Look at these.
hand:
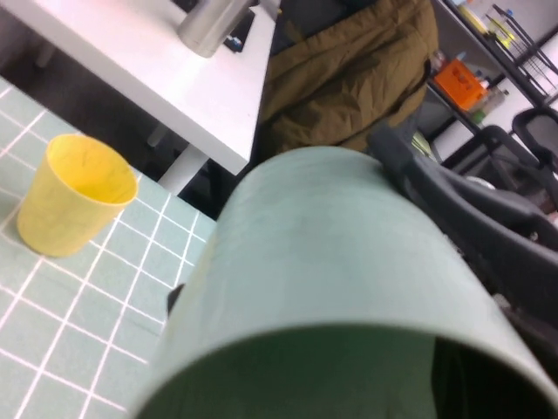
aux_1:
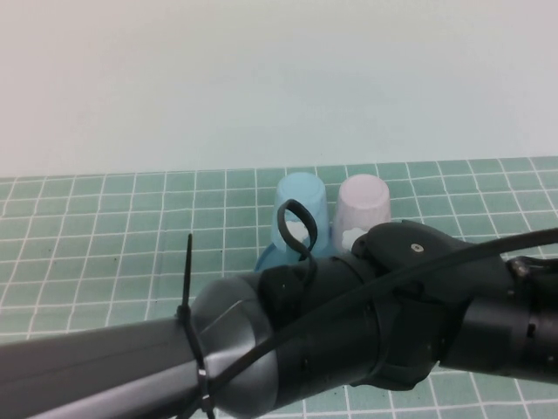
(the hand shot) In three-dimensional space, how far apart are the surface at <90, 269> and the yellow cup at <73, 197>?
about 9.5 cm
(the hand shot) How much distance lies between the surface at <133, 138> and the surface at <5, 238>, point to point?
about 155.5 cm
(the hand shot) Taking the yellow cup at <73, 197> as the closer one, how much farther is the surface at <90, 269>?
about 7.2 cm
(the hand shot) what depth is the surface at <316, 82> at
about 153.9 cm
